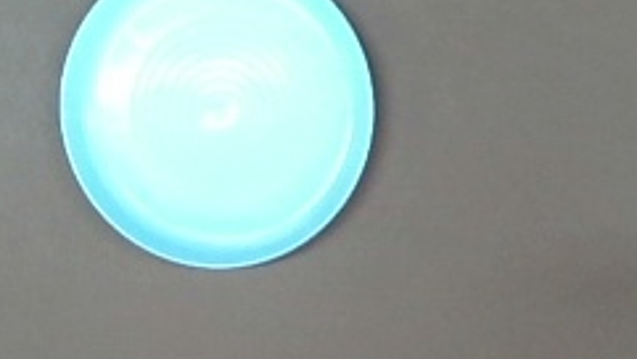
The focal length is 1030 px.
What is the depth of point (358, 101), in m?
0.607
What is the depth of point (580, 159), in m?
0.620
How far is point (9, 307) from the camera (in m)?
0.644
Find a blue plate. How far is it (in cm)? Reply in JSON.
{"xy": [218, 85], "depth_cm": 61.1}
